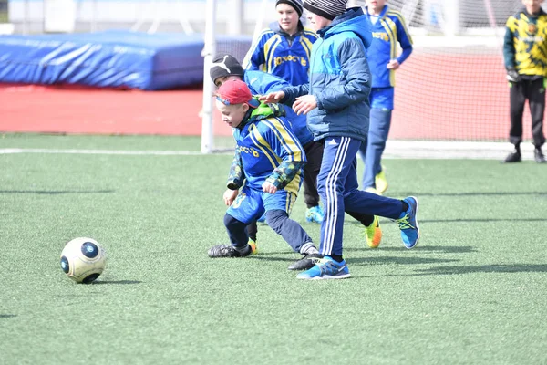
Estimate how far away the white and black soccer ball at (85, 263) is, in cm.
1045.3
